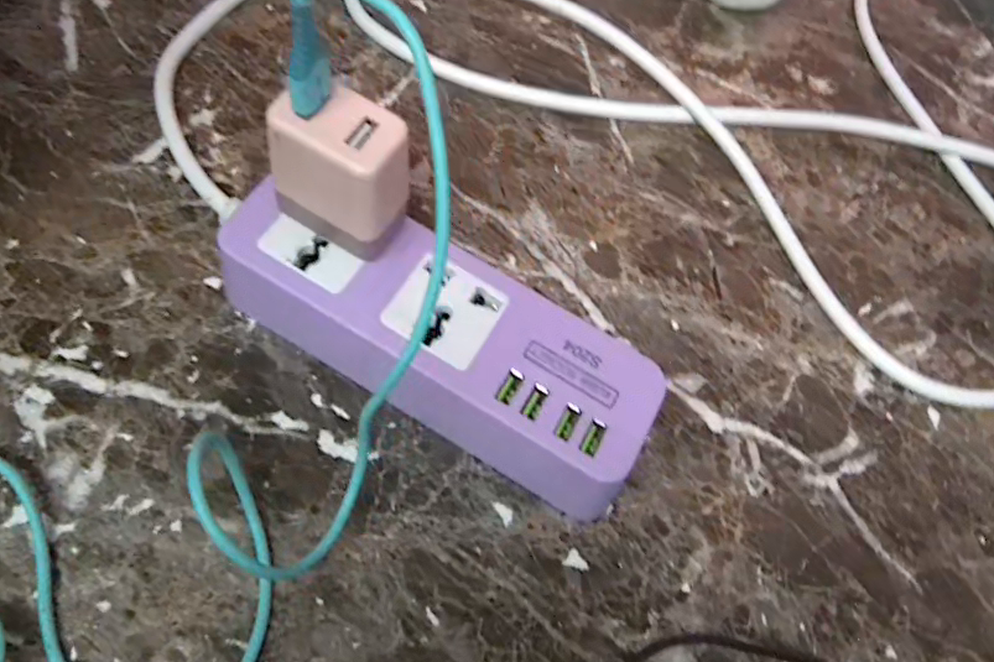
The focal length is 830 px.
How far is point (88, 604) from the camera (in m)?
0.246
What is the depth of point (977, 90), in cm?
45.9
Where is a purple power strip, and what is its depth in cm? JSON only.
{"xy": [522, 386], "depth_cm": 27.5}
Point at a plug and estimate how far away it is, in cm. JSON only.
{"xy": [342, 154], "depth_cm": 25.1}
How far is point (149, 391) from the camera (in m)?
0.283
